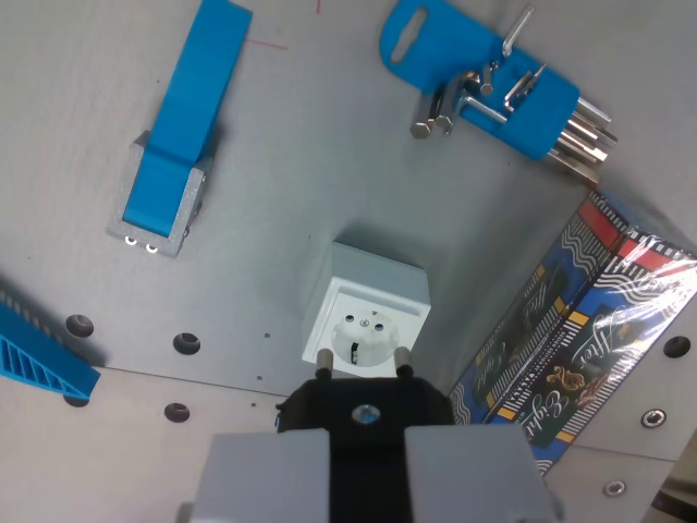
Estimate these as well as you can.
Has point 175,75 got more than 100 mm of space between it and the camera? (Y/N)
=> Y
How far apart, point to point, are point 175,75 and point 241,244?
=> Roughly 110 mm in a straight line.
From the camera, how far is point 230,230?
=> It's 404 mm away.
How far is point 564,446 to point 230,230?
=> Just about 246 mm.
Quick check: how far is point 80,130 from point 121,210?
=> My estimate is 59 mm.
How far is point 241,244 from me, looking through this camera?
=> That's 408 mm.
